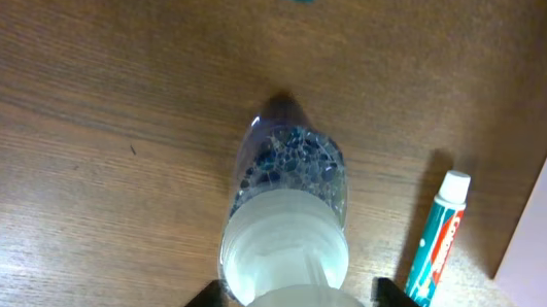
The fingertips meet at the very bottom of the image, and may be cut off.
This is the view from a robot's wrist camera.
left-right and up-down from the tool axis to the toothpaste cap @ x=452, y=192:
0.105 m right, 0.039 m down
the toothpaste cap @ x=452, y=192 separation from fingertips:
0.175 m
